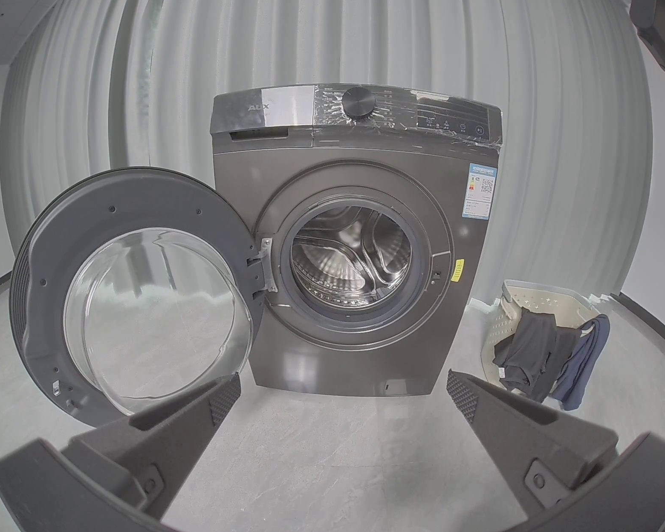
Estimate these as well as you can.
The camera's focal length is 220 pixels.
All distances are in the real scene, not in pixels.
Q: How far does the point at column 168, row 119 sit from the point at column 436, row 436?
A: Straight line: 67.1 inches.
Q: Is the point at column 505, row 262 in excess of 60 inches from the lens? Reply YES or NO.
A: NO.
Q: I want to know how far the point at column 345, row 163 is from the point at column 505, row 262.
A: About 44.0 inches apart.
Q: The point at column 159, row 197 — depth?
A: Its depth is about 10.1 inches.
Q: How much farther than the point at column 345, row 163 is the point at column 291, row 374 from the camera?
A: 9.6 inches more distance.
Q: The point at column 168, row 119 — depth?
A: It's roughly 32.4 inches from the lens.
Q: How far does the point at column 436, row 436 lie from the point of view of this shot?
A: Maybe 20.6 inches.
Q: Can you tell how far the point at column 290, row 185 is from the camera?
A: It's 16.6 inches away.
